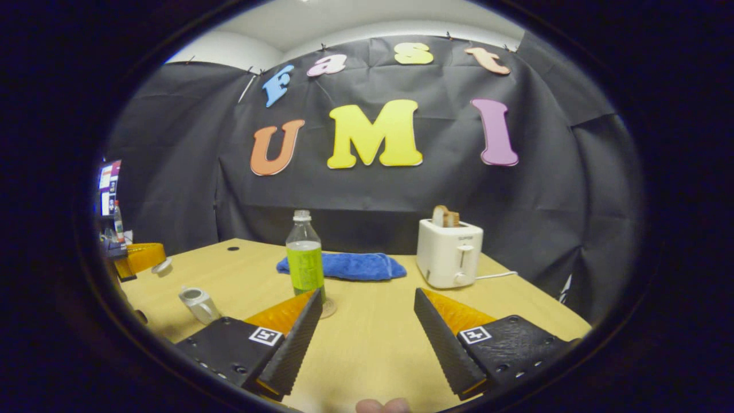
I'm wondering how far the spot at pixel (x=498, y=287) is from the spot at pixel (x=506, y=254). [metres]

~0.262 metres.

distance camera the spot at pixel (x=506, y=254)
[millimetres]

~522 millimetres.

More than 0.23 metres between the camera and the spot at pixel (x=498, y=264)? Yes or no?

Yes.

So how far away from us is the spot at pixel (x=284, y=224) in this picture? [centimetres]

~75.2 centimetres.

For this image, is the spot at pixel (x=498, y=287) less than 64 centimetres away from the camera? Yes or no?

Yes.

